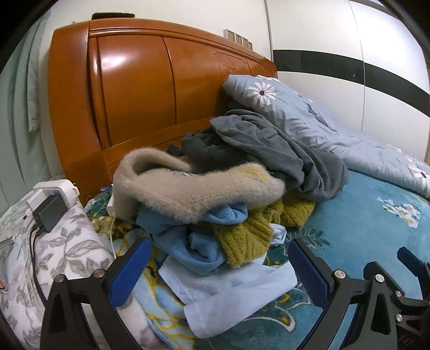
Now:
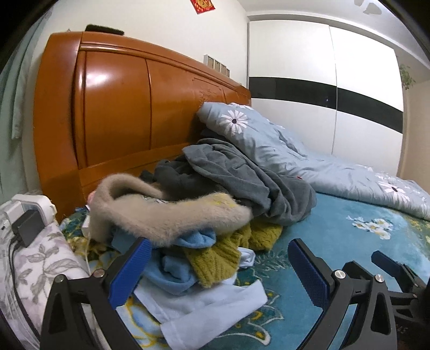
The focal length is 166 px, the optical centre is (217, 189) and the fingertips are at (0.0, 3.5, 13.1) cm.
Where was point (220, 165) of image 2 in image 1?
[251, 134]
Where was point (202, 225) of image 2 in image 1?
[233, 199]
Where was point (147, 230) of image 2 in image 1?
[173, 205]
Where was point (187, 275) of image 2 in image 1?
[215, 254]
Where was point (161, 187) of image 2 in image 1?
[189, 160]
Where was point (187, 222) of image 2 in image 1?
[217, 196]
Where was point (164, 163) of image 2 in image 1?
[191, 136]
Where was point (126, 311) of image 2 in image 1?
[150, 291]
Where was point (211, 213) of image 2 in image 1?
[243, 185]
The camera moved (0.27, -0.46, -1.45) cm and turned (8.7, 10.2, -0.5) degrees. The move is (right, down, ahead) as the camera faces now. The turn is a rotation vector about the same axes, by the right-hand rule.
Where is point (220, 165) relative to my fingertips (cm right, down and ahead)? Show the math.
In image 1: (251, 134)
Lens distortion: small
Corrected for the turn = (251, 134) rotated by (-8.7, -10.2, 0.5) degrees = (221, 162)
Disparity in y = 162 − 165 = -3 px, too small to triangulate
Estimated depth ≈ 25.2 cm
Right of the camera = (x − centre x) × depth ÷ focal length = (220 − 217) × 25.2 ÷ 166 = 0.5 cm
Down from the camera = (y − centre y) × depth ÷ focal length = (165 − 189) × 25.2 ÷ 166 = -3.6 cm
From the fingertips = (right, down, depth) − fingertips = (0.5, -3.6, 25.2) − (0.0, 3.5, 13.1) = (0.5, -7.1, 12.1) cm
Between the fingers? no
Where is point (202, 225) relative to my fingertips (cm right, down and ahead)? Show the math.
In image 1: (233, 199)
Lens distortion: small
Corrected for the turn = (233, 199) rotated by (-8.7, -10.2, 0.5) degrees = (203, 225)
Disparity in x = 203 − 202 = 1 px, too small to triangulate
Estimated depth ≈ 15.3 cm
Right of the camera = (x − centre x) × depth ÷ focal length = (202 − 217) × 15.3 ÷ 166 = -1.4 cm
Down from the camera = (y − centre y) × depth ÷ focal length = (225 − 189) × 15.3 ÷ 166 = 3.3 cm
From the fingertips = (right, down, depth) − fingertips = (-1.4, 3.3, 15.3) − (0.0, 3.5, 13.1) = (-1.4, -0.2, 2.2) cm
Between the fingers? no
